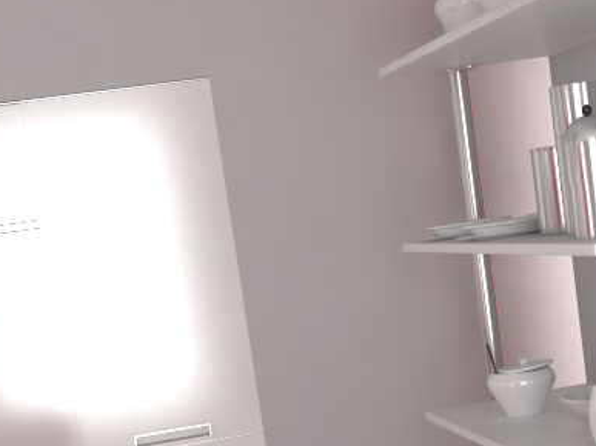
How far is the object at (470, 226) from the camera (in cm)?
389.7
